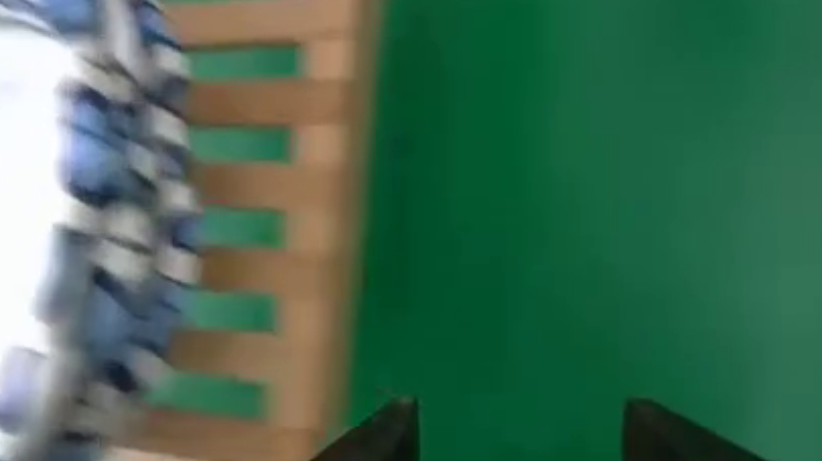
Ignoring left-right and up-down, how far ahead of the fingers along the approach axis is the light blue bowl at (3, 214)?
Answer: 12.8 centimetres.
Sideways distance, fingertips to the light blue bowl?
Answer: 17.1 centimetres to the left.
